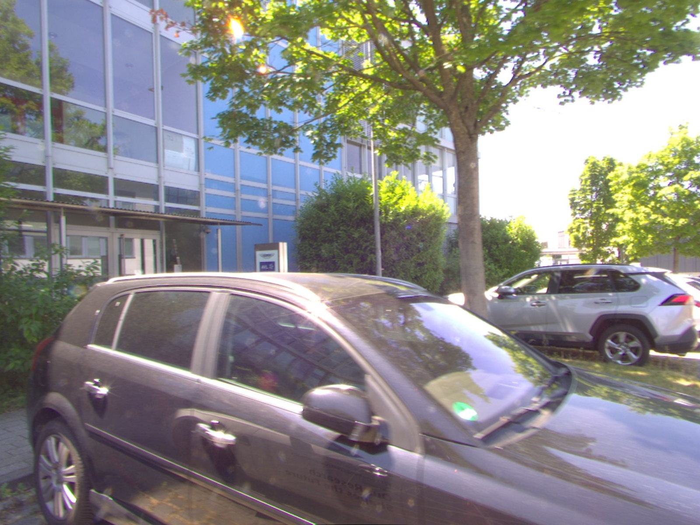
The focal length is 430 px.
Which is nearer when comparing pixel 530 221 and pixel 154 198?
pixel 154 198

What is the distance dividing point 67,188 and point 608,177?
2757cm

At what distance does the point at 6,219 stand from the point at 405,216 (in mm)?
8164

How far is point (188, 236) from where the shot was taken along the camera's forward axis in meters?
12.1

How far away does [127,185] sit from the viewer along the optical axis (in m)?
10.8

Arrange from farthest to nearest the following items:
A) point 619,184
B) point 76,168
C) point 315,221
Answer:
point 619,184, point 315,221, point 76,168

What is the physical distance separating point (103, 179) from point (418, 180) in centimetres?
1326

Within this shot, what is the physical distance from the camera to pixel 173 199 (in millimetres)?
12470

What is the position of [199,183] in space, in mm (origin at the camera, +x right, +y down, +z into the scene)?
(-4044, -2044, 11630)

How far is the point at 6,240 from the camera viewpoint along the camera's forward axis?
5.32 meters

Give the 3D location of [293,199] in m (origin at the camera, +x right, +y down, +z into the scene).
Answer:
(-1.88, -2.02, 14.42)

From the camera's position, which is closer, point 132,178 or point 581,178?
point 132,178

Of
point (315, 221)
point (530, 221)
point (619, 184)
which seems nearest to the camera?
point (315, 221)

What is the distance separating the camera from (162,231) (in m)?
10.7

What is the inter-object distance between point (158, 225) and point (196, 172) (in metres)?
2.42

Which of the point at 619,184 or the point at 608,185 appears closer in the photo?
the point at 619,184

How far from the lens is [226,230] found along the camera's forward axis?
484 inches

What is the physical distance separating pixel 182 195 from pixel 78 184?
2.50 metres

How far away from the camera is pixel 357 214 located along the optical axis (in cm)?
1125

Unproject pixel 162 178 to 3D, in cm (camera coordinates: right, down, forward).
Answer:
(-461, -198, 1068)

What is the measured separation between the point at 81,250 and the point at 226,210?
16.4ft

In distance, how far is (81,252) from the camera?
13394mm

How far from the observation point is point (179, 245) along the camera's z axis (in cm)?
1226
